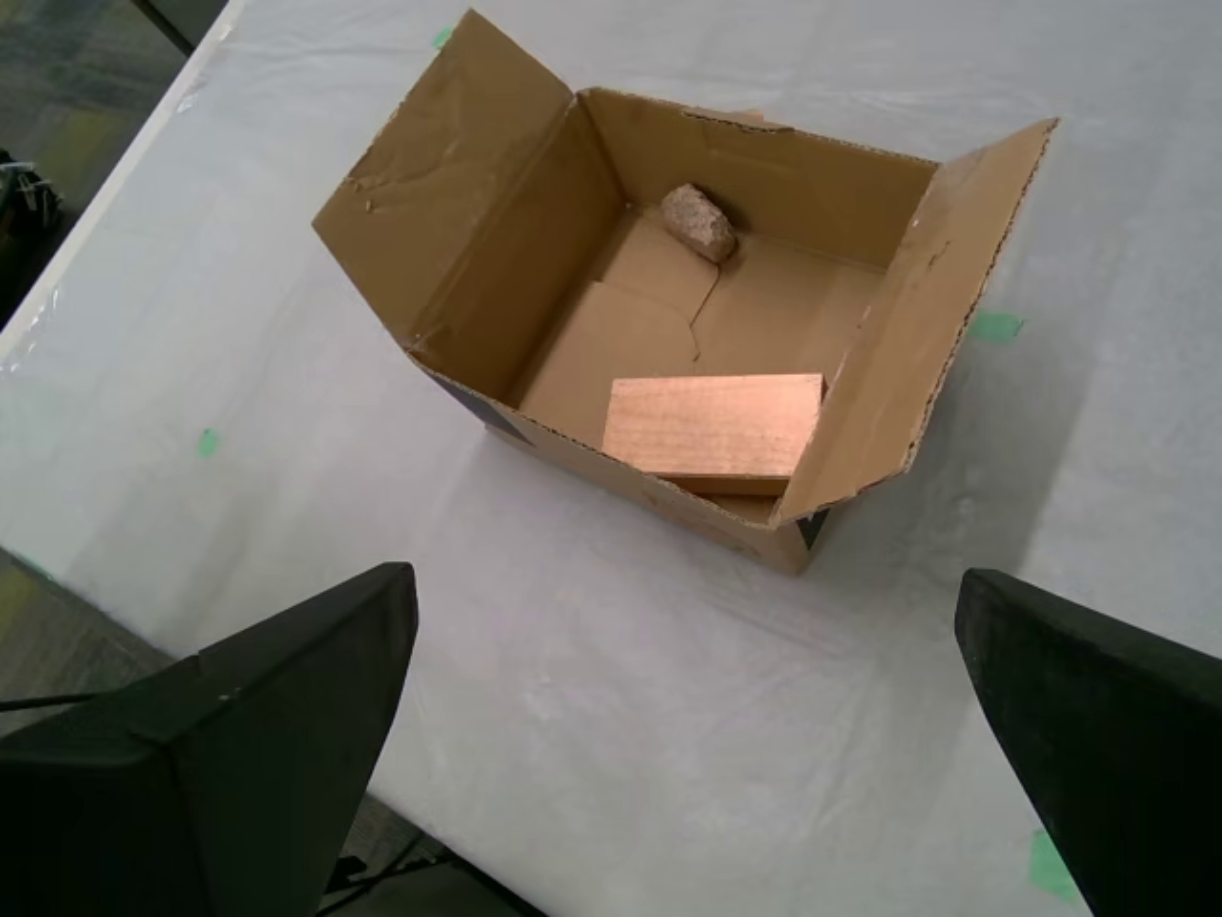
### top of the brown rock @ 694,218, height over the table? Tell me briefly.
Its top is 4.4 centimeters up.

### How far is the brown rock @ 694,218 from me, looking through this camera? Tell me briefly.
It's 48.0 centimeters away.

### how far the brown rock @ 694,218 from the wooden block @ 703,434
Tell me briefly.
15.6 centimeters or so.

